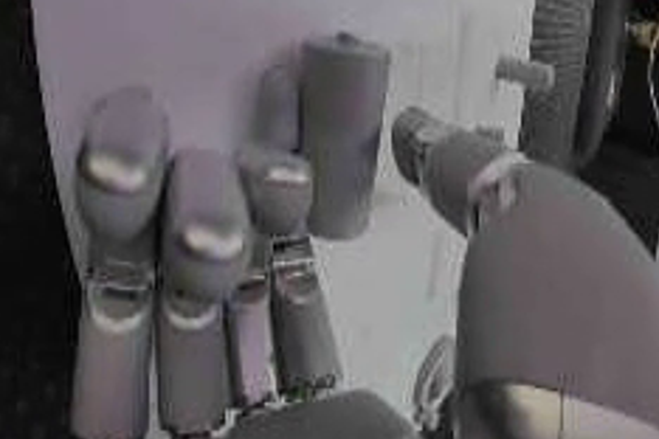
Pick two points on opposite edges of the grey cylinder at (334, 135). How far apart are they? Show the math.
Actual size ≈ 2.8 cm
Edges: (302, 132), (378, 140)
Apparent size = √((378 − 302)² + (140 − 132)²) = 76 px
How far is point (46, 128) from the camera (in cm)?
8.6
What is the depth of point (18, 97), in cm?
7.9
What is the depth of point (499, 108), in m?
0.303
